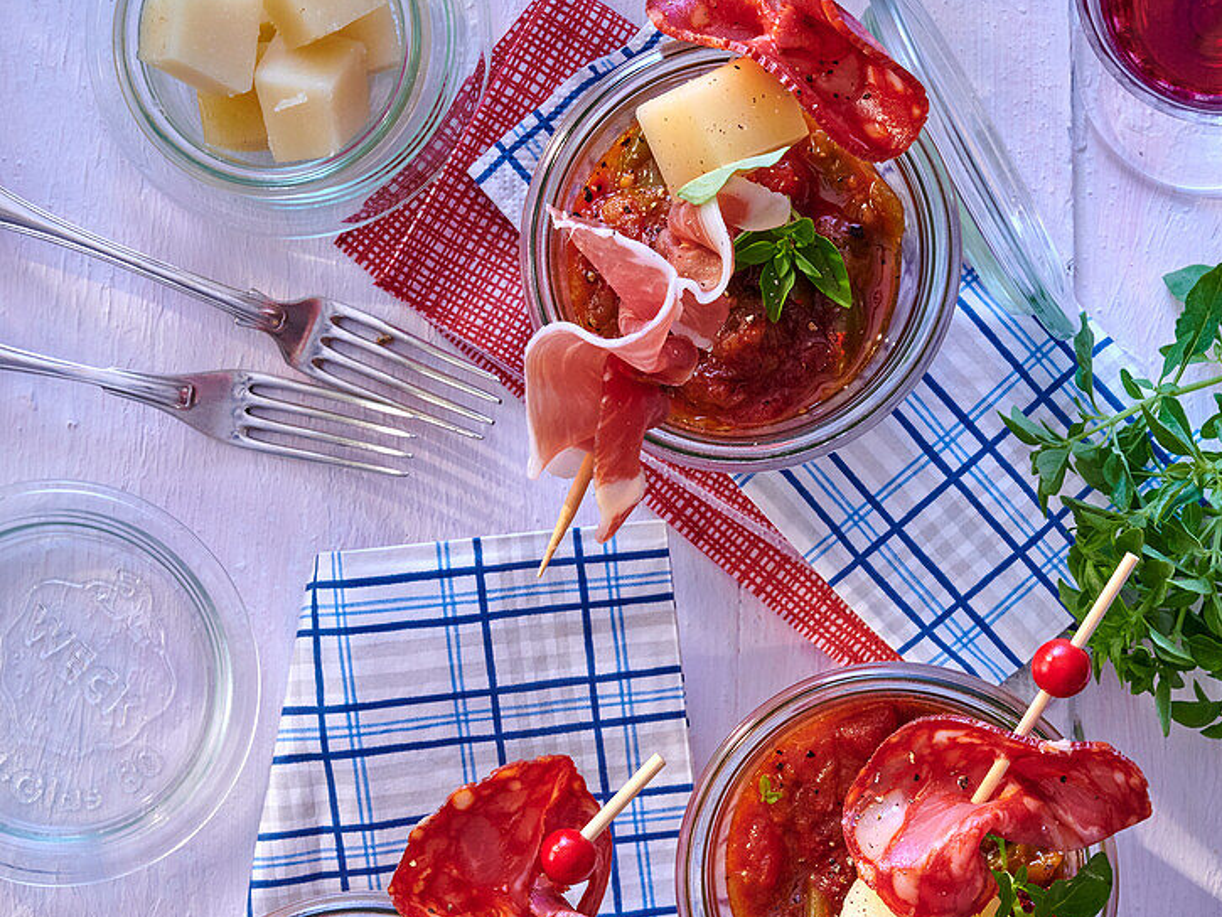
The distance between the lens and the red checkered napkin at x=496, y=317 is 580mm.
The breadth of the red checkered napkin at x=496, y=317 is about 81mm.
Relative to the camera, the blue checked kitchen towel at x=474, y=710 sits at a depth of 578mm.
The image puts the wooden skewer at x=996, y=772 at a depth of 503mm.
